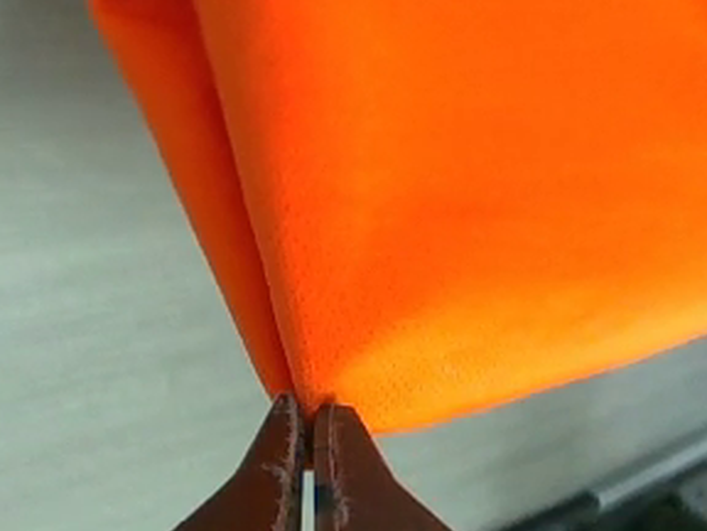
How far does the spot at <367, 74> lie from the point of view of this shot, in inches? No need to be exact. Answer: 7 inches.
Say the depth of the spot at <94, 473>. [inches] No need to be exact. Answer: 10 inches.
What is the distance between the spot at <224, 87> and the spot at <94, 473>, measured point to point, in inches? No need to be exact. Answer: 5 inches.
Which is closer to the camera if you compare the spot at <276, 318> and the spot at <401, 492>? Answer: The spot at <401, 492>.
